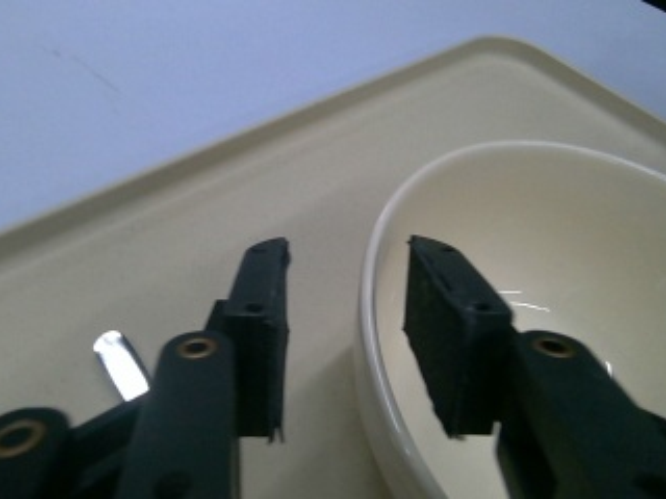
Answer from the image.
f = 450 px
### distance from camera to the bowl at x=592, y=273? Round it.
approximately 16 centimetres

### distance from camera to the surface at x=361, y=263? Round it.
approximately 18 centimetres

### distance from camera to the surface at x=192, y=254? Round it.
approximately 16 centimetres

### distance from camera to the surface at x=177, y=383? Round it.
approximately 6 centimetres

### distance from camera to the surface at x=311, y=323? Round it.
approximately 16 centimetres

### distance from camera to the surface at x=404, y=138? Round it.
approximately 23 centimetres

